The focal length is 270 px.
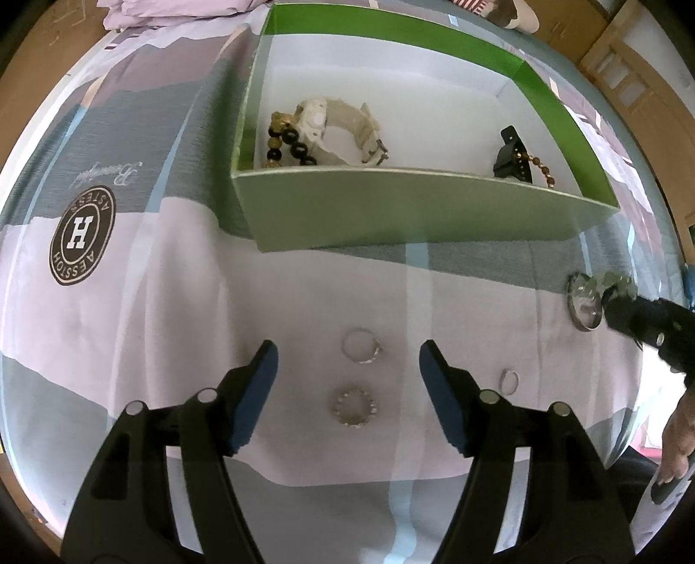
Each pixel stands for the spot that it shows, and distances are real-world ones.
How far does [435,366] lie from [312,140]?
0.12 meters

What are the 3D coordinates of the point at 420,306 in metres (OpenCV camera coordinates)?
(0.042, 0.017, 0.150)

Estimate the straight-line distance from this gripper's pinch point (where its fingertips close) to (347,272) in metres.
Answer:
0.04

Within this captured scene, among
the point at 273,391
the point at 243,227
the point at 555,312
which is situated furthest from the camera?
the point at 555,312

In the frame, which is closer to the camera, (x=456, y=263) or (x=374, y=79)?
(x=456, y=263)

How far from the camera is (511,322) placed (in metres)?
0.16

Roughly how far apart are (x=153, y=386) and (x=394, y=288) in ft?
0.46

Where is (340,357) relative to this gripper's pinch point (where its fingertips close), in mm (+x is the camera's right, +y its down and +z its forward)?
(-3, 8, 4)

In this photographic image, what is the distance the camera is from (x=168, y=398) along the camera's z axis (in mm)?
94

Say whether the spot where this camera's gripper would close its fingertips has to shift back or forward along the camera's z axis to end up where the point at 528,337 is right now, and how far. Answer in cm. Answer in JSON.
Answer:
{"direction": "forward", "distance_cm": 2.7}

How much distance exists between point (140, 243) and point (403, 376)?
0.18 m

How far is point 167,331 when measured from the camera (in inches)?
4.03

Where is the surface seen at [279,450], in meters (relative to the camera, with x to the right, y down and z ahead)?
(-0.035, 0.091, 0.115)

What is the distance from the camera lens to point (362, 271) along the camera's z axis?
0.492 ft

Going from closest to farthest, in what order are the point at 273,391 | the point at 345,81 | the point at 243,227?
the point at 273,391 < the point at 243,227 < the point at 345,81

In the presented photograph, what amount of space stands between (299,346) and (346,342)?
0.081 feet

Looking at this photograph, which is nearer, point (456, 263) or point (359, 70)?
point (456, 263)

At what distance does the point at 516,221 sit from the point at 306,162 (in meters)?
0.13

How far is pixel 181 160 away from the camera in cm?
12.2

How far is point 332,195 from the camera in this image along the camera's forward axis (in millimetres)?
96

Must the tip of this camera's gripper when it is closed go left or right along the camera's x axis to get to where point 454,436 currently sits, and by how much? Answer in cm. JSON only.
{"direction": "right", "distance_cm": 3.4}

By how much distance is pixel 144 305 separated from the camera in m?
0.12

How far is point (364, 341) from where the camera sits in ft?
0.46

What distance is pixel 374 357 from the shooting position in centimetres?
13.8

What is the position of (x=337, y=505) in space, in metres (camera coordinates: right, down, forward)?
(-0.006, 0.127, 0.107)

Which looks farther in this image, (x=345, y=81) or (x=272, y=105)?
(x=345, y=81)

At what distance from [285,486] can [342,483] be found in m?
0.03
